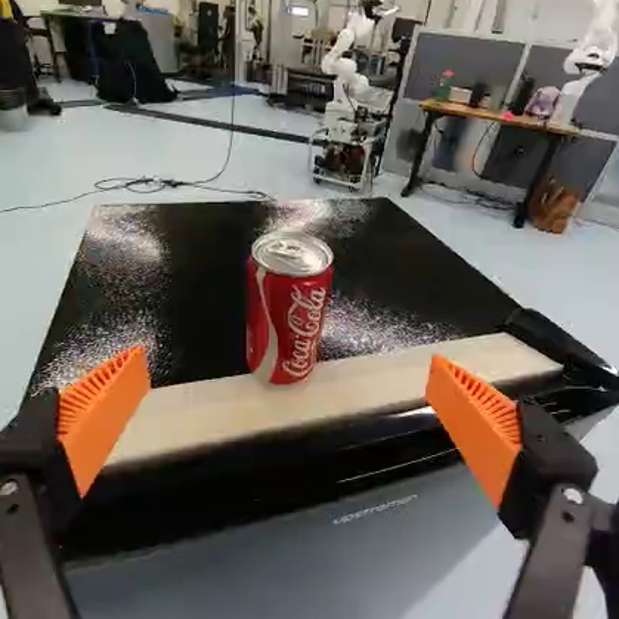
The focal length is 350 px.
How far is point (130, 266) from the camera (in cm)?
40.5
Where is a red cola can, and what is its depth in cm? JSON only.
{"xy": [288, 263], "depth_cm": 22.7}
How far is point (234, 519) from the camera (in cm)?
22.3
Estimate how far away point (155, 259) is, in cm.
42.0
